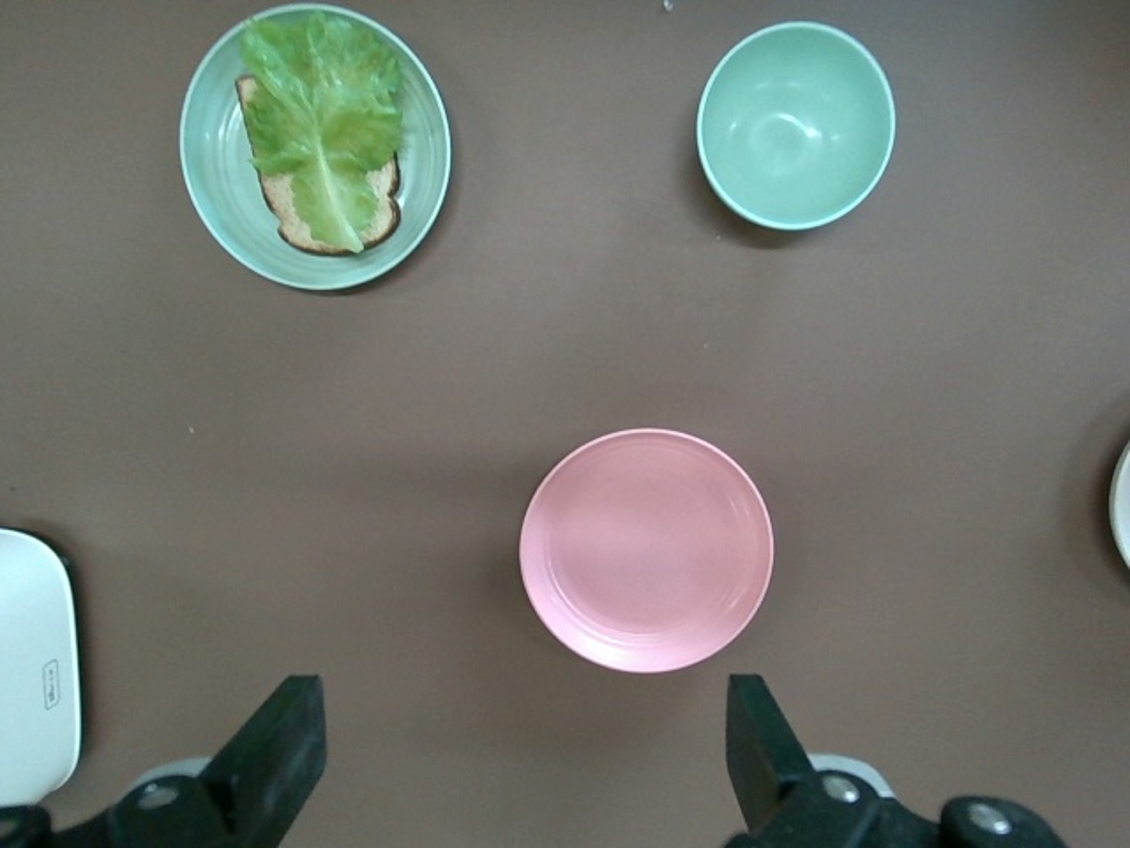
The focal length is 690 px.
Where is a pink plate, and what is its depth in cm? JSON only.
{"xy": [645, 530], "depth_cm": 55.7}
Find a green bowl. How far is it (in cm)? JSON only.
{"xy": [798, 105], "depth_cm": 49.7}
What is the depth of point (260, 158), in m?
0.500
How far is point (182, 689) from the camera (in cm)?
58.7
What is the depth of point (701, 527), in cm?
55.4
